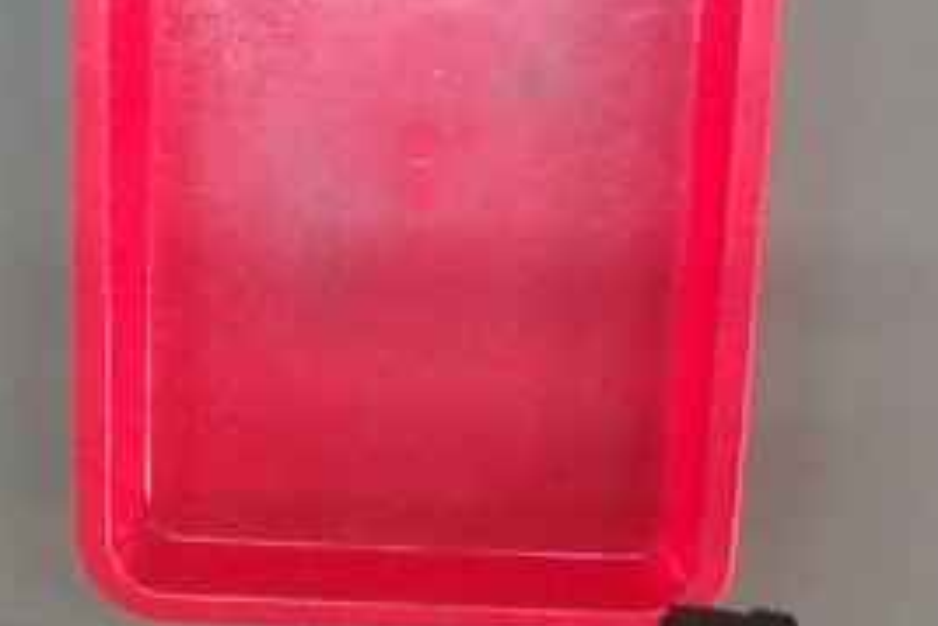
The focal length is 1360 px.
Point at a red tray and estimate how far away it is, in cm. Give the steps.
Pixel: (428, 43)
Edge pixels: (80, 194), (762, 220)
Apparent size = √((762 - 80)² + (220 - 194)²) = 682 px
Physical size ≈ 26.3 cm
Depth = focal length · physical size / apparent size = 1360 · 26.3 / 682 = 52.4 cm
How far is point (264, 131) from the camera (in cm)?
54.4
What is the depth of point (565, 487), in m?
0.56
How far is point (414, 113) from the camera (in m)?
0.54
